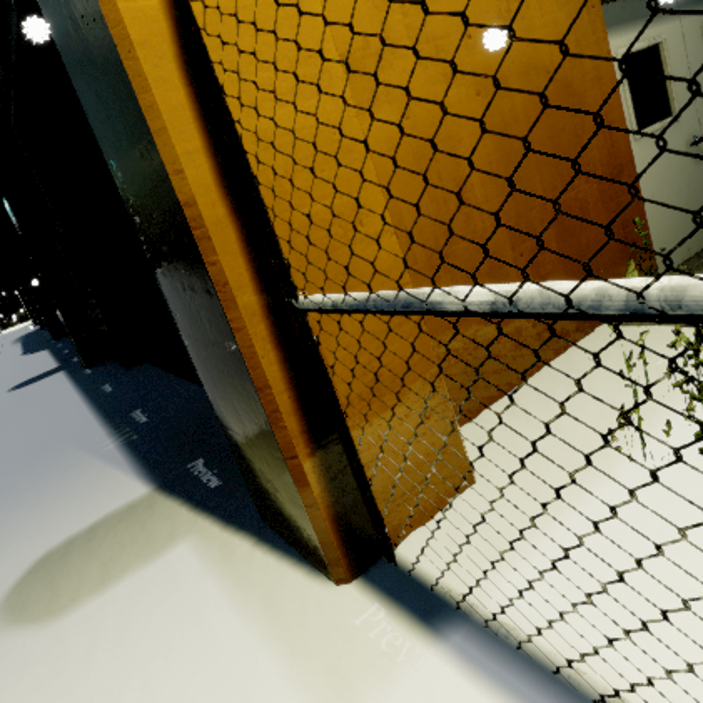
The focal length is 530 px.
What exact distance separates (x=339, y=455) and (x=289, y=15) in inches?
78.6

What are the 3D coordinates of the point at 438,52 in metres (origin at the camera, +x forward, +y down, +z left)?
(3.34, -1.93, -0.55)

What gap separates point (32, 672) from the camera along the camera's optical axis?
2.80 metres

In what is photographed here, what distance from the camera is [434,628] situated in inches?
89.1

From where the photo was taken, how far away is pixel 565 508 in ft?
8.74

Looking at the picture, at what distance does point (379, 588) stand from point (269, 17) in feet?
8.52

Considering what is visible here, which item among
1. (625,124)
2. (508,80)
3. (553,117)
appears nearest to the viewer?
(508,80)

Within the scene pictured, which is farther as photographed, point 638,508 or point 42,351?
point 42,351

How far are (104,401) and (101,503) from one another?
12.3ft

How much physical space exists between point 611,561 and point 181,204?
227cm

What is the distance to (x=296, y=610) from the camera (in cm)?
260

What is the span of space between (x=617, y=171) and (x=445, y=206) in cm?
195

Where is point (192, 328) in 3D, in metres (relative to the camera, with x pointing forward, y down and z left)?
(2.77, -0.13, 0.84)

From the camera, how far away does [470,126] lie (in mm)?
3535

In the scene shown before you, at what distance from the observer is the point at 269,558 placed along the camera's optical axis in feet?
9.94

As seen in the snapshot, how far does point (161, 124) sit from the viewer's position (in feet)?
6.54

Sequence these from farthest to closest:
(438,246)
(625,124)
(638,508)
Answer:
(625,124)
(438,246)
(638,508)

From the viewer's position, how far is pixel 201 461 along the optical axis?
4.57m

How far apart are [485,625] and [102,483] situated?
3.85 m

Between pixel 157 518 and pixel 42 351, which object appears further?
pixel 42 351

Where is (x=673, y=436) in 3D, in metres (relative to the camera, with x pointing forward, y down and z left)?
(2.89, 0.43, -1.65)

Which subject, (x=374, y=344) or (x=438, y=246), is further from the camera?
(x=438, y=246)

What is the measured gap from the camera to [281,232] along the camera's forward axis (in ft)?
7.55
